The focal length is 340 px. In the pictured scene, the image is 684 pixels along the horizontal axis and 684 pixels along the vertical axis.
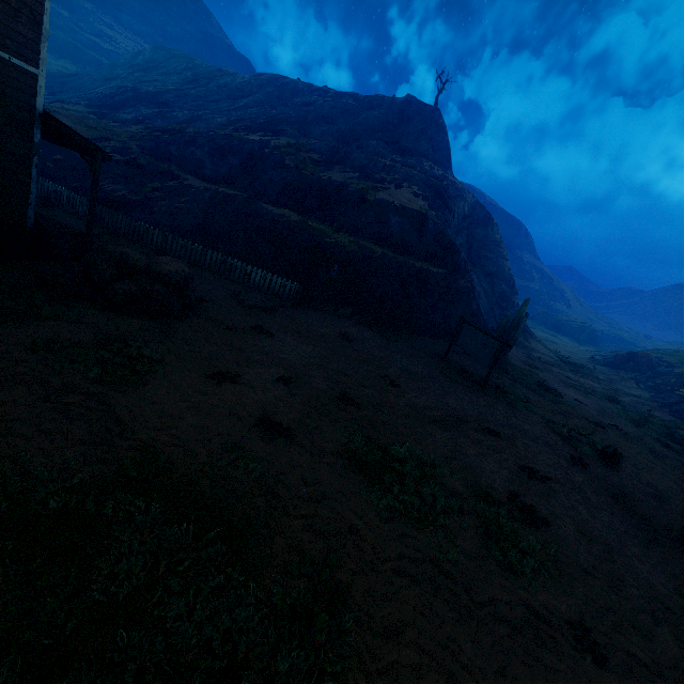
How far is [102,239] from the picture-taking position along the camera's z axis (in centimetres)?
1518

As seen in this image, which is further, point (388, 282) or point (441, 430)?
point (388, 282)

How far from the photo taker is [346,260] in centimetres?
1839

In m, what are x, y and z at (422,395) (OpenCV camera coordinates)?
(2.68, 1.79, 11.37)

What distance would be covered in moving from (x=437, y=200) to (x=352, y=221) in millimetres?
11615

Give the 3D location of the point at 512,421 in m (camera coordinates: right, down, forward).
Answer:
(5.98, 2.79, 12.00)

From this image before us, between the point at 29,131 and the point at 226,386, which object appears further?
the point at 29,131

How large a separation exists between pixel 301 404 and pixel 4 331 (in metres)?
5.94

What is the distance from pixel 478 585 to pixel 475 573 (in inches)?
7.7

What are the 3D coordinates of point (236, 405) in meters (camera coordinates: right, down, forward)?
(-2.15, 1.30, 7.00)

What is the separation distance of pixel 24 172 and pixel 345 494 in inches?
466

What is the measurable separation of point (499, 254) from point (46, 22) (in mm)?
40089

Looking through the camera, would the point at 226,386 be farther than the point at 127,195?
No

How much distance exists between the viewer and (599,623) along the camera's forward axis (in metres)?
5.07

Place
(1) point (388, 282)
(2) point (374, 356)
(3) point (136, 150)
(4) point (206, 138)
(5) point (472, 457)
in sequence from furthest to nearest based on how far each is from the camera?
1. (4) point (206, 138)
2. (3) point (136, 150)
3. (1) point (388, 282)
4. (2) point (374, 356)
5. (5) point (472, 457)

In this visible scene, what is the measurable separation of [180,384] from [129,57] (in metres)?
85.3

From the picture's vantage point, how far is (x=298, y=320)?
538 inches

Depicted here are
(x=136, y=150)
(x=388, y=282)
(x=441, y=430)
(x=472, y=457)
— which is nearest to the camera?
(x=472, y=457)

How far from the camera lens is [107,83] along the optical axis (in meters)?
50.3

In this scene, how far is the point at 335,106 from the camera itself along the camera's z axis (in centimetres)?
4000

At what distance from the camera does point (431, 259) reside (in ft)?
72.9

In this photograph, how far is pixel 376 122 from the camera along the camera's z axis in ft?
127

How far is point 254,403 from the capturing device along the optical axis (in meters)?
7.31
